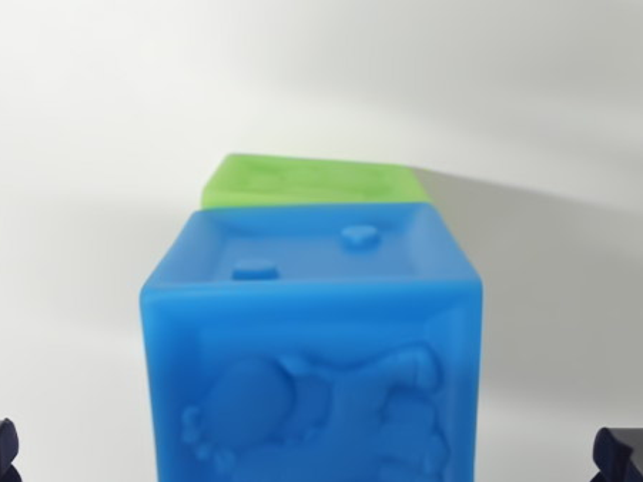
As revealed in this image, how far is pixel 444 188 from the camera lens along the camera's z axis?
0.207m

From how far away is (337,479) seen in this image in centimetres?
12.1

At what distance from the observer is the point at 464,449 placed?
119mm

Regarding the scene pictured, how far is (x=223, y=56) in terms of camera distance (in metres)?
0.198

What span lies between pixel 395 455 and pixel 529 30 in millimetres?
127

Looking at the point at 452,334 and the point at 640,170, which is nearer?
the point at 452,334

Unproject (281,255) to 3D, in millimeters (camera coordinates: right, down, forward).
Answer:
(-7, 3, 131)

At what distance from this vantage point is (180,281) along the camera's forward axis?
115 millimetres

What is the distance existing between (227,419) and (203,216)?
0.051 metres

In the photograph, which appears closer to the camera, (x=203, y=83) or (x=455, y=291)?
(x=455, y=291)

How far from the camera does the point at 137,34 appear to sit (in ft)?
0.645

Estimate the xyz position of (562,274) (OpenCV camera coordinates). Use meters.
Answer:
(0.071, 0.010, 0.214)

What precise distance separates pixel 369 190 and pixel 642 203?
84mm

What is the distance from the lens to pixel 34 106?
202 mm

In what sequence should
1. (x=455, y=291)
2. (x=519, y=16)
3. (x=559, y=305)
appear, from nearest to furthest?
(x=455, y=291)
(x=519, y=16)
(x=559, y=305)

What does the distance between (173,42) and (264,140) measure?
0.036m

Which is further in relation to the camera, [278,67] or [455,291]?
[278,67]

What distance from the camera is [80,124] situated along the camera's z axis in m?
0.203

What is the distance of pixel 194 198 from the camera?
0.683ft

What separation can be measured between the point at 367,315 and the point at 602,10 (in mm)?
127

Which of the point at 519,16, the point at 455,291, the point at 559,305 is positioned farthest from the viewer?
the point at 559,305

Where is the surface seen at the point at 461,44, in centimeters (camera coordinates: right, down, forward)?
(3.8, -5.3, 19.7)

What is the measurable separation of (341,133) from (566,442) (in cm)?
12.1
